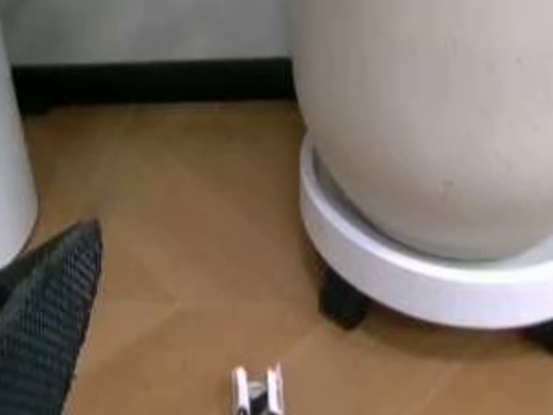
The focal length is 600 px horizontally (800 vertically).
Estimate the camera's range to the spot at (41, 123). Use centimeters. 112.3 cm.
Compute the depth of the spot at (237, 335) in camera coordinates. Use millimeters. 710 mm.
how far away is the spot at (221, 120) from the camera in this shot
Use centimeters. 107.6 cm.
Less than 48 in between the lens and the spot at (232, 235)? Yes.
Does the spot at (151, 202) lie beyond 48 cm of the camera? Yes.
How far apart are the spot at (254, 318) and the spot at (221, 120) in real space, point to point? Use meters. 0.417 m.
